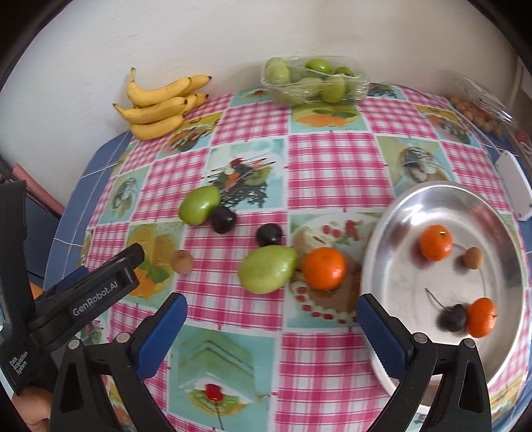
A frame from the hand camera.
(1) Which way, rightward or leftward in the camera's view, must the brown fruit near 182,263 be slid to knock into the orange near 324,267?
Solution: rightward
(2) If this image were mirrored top-to-bottom, would the brown fruit near 182,263 then be to the left or right of the orange near 324,267?
Solution: left
